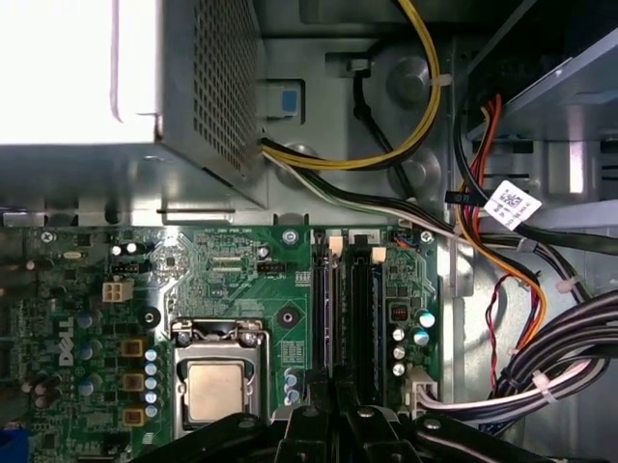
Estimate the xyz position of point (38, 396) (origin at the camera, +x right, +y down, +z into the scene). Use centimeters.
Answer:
(-14.4, 8.7, 20.3)

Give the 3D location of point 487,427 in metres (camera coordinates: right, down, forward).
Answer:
(0.072, 0.077, 0.151)

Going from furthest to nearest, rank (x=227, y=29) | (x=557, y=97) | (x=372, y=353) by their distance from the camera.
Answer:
1. (x=372, y=353)
2. (x=557, y=97)
3. (x=227, y=29)

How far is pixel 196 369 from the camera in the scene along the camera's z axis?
0.198m

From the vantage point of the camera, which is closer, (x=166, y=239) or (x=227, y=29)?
(x=227, y=29)

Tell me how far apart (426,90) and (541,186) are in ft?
0.272

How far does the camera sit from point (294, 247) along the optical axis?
20.6 centimetres

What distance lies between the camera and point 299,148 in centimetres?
21.6

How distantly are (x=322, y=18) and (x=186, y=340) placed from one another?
7.22 inches

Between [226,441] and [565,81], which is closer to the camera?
[226,441]

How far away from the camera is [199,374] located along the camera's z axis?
0.198 m

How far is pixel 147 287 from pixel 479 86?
0.192m

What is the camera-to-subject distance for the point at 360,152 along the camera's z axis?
0.703ft

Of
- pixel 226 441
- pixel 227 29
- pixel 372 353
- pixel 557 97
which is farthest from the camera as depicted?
pixel 372 353

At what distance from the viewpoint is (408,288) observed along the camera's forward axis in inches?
7.99

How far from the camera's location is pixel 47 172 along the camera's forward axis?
0.093m

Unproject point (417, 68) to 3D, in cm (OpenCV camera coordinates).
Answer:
(6.2, -9.5, 21.5)

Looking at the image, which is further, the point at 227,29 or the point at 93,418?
the point at 93,418

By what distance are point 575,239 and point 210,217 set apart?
0.541 feet

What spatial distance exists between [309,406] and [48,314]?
170mm

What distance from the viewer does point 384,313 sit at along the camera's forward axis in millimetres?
195

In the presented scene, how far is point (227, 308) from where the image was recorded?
0.671ft

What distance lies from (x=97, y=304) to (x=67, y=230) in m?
0.044
